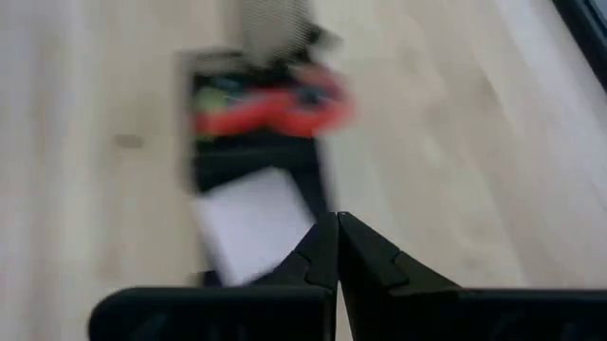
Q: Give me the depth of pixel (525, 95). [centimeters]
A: ~29.2 cm
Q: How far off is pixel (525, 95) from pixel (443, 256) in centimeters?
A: ~18.0 cm
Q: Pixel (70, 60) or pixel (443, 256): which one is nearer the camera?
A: pixel (443, 256)
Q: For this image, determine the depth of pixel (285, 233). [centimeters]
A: ~23.9 cm
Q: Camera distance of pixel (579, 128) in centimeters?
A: ~28.4 cm
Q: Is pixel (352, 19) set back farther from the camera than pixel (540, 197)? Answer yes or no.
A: yes
